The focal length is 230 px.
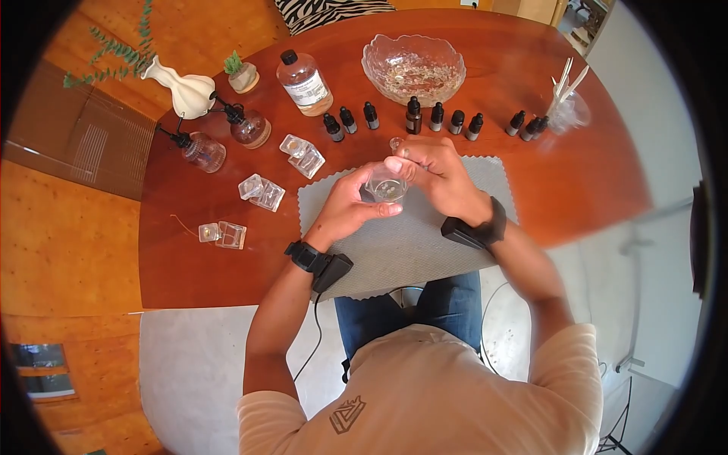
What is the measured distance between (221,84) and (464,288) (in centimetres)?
91.5

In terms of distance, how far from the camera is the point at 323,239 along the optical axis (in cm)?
33.1

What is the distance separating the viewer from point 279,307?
1.115ft

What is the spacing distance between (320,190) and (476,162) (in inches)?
11.18

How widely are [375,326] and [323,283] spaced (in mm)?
275

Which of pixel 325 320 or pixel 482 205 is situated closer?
pixel 482 205

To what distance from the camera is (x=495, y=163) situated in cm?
34.3

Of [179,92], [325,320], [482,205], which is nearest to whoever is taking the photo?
[482,205]

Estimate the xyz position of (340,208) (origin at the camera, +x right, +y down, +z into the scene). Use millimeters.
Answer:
(-15, -43, 324)

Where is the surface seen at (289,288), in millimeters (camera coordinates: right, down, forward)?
(-95, 75, 343)

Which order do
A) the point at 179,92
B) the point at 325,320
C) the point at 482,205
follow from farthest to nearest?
1. the point at 325,320
2. the point at 179,92
3. the point at 482,205

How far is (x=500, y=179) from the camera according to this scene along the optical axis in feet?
1.114

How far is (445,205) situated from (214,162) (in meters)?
0.503

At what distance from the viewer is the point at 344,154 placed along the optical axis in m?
0.423

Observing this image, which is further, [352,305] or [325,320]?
[325,320]

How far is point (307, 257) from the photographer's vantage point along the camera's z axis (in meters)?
0.335

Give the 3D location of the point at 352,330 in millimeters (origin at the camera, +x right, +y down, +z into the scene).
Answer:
(2, 244, 591)

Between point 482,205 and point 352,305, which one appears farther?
point 352,305

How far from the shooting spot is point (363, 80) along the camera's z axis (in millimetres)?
412

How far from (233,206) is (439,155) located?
0.435m

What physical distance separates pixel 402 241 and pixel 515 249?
7.01 inches

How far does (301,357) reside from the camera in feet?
3.701

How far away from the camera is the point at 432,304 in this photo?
59.1 centimetres
